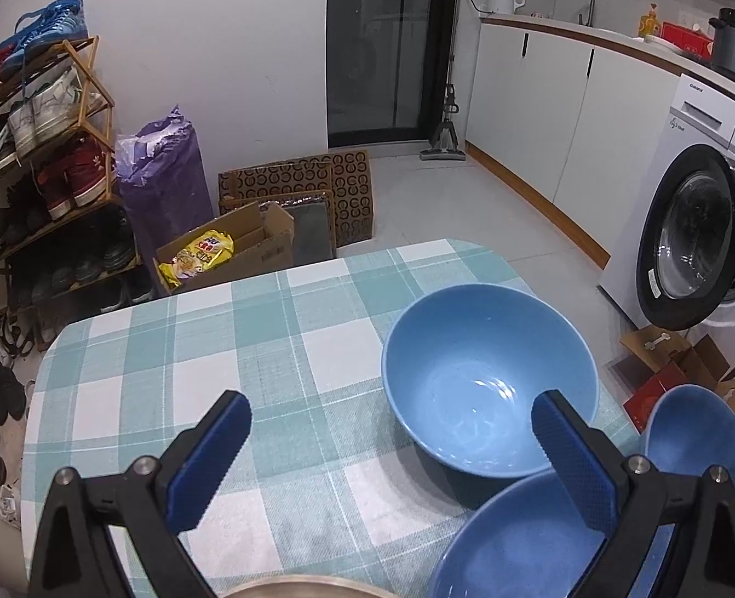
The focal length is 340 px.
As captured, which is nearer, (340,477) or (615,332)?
(340,477)

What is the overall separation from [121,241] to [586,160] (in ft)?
5.303

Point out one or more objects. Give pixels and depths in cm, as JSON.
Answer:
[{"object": "checked worktop", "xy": [176, 358], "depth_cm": 32.7}]

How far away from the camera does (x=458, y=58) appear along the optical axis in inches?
55.76

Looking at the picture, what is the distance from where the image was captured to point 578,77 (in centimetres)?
89.9

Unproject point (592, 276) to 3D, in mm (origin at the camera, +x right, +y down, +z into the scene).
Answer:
(868, -86, 1092)

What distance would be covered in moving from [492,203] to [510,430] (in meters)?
1.382

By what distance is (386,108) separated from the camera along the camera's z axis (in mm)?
1595

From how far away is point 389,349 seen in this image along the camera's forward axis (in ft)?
0.780

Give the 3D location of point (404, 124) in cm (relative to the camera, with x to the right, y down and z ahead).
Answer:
(19.3, -97.4, 168.9)

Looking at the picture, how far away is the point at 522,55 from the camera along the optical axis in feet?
3.684

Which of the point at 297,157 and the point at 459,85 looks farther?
the point at 459,85

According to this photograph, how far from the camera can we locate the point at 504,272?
16.65 inches

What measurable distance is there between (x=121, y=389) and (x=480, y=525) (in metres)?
0.368

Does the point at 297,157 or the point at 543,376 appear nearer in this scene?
the point at 543,376

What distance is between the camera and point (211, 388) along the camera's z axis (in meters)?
0.304

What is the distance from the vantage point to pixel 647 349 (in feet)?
2.183

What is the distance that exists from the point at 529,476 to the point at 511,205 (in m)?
1.503
